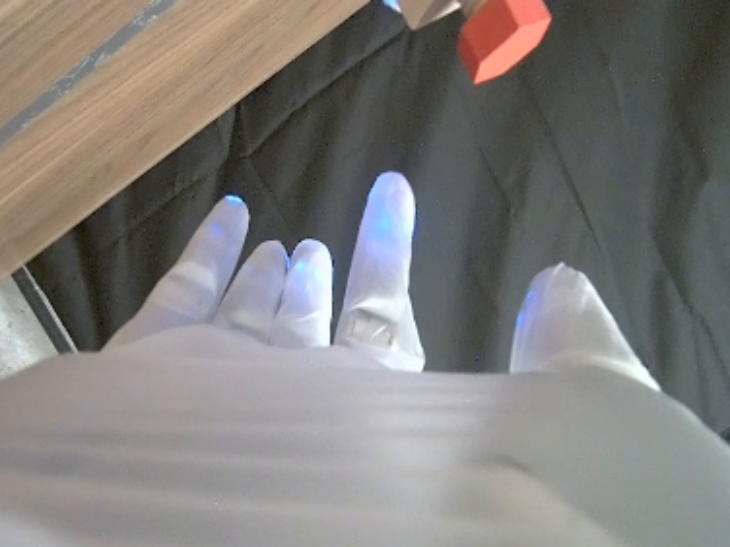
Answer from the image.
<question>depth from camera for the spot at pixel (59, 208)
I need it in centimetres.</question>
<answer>51.8 centimeters.</answer>
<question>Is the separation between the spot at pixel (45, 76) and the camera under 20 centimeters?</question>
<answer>No.</answer>
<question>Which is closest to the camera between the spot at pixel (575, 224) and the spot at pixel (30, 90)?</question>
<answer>The spot at pixel (30, 90).</answer>
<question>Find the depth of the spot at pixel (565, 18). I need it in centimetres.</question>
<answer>65.5 centimeters.</answer>
